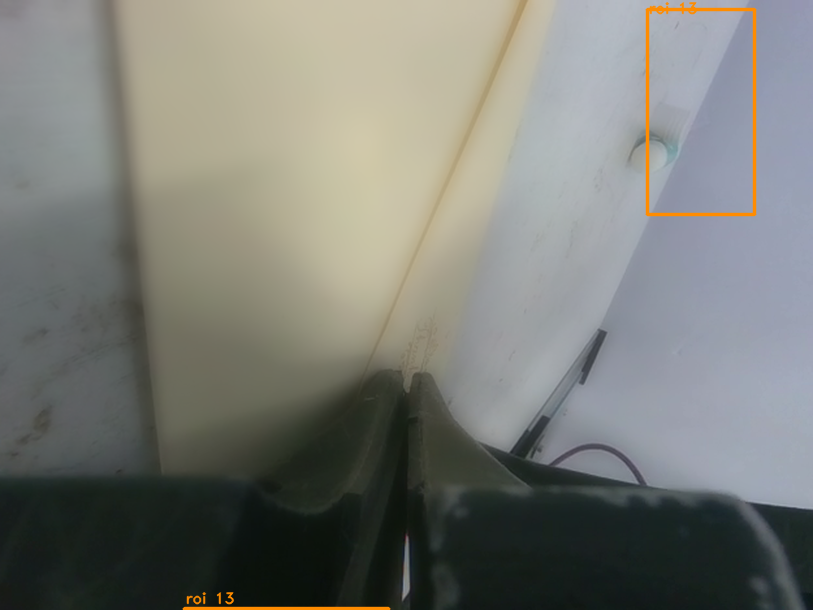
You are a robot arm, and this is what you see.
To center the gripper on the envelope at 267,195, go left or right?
left
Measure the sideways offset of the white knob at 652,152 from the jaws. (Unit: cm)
13.6 cm to the right
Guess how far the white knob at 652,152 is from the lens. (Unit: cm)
32.9 cm
